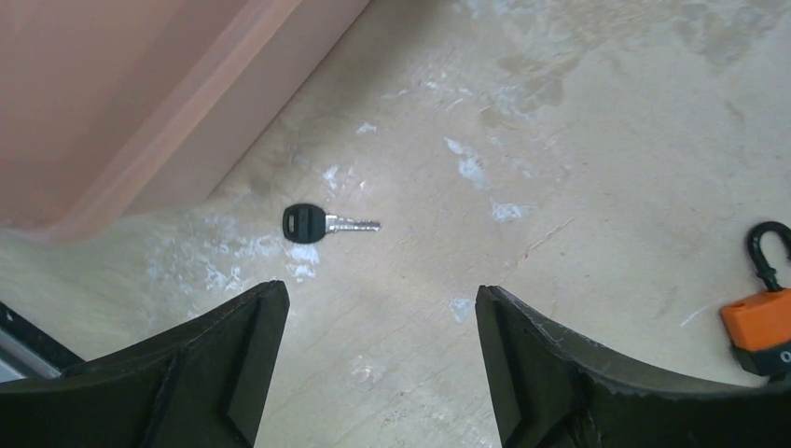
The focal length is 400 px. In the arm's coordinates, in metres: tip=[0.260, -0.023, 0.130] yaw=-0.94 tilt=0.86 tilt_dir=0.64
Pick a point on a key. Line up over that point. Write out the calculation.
Key: at (309, 223)
Spot straight below the gripper: (389, 267)
Error right in the image ≈ -0.052 m
Error up in the image ≈ 0.028 m
Image right, in the arm's axes = (cos(yaw), sin(yaw)) = (cos(-0.94), sin(-0.94)) = (0.590, -0.808)
Image up, in the arm's axes = (-sin(yaw), cos(yaw)) = (0.808, 0.590)
Move = error right × image right + error up × image up = -0.052 × (0.590, -0.808) + 0.028 × (0.808, 0.590) = (-0.008, 0.059) m
Goal = tip + move = (0.260, -0.023) + (-0.008, 0.059) = (0.252, 0.036) m
Length of the move = √((-0.008)² + 0.059²) = 0.060 m
Already lined up (within 0.02 m)? 0.060 ≥ 0.02, so no
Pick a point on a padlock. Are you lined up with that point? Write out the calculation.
Padlock: at (756, 317)
Spot straight below the gripper: (389, 267)
Error right in the image ≈ 0.228 m
Error up in the image ≈ -0.028 m
Image right, in the arm's axes = (cos(yaw), sin(yaw)) = (cos(-0.94), sin(-0.94)) = (0.590, -0.808)
Image up, in the arm's axes = (-sin(yaw), cos(yaw)) = (0.808, 0.590)
Move = error right × image right + error up × image up = 0.228 × (0.590, -0.808) + (-0.028) × (0.808, 0.590) = (0.112, -0.201) m
Goal = tip + move = (0.260, -0.023) + (0.112, -0.201) = (0.372, -0.224) m
Length of the move = √(0.112² + (-0.201)²) = 0.230 m
Lined up (within 0.02 m)? 0.230 ≥ 0.02, so no
